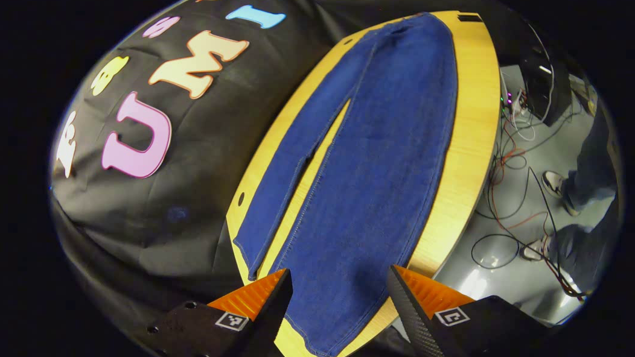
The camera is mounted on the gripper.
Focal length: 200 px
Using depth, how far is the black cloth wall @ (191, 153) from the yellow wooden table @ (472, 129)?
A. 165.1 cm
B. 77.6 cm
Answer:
B. 77.6 cm
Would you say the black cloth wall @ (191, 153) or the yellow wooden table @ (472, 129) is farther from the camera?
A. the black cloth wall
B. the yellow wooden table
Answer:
A. the black cloth wall
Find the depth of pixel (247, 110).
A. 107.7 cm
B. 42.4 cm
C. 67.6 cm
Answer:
C. 67.6 cm
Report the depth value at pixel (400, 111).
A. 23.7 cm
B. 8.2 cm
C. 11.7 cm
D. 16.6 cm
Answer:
A. 23.7 cm
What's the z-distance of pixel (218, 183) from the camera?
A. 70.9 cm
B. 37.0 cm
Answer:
A. 70.9 cm
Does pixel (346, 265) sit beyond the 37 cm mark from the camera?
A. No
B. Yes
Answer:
A. No
